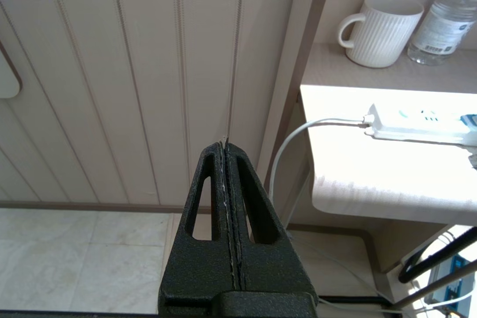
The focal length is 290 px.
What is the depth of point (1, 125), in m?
0.841
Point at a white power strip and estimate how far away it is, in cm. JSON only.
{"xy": [447, 125], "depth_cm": 38.5}
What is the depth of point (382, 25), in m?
0.468
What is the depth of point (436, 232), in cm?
75.9
